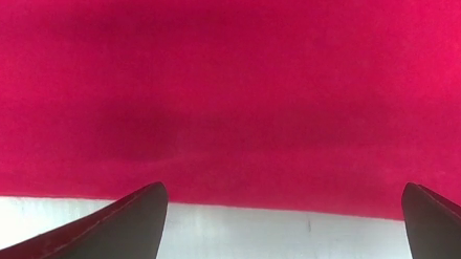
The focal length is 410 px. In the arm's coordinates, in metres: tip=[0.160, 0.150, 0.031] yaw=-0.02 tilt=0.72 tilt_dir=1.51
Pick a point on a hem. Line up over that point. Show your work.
Hem: pixel (264, 195)
Going straight down, the gripper lands at: (279, 180)
Gap right in the image ~ -0.007 m
Gap up in the image ~ -0.007 m
Image right, in the arm's axes = (cos(yaw), sin(yaw)) = (cos(-0.02), sin(-0.02)) = (1.000, -0.020)
Image up, in the arm's axes = (-sin(yaw), cos(yaw)) = (0.020, 1.000)
Move = gap right * image right + gap up * image up = -0.007 * (1.000, -0.020) + (-0.007) * (0.020, 1.000) = (-0.007, -0.007) m
Goal = tip + move = (0.160, 0.150) + (-0.007, -0.007) = (0.153, 0.143) m
Length of the move = sqrt((-0.007)**2 + (-0.007)**2) = 0.010 m
Already lined up (within 0.02 m)? 0.010 < 0.02, so yes
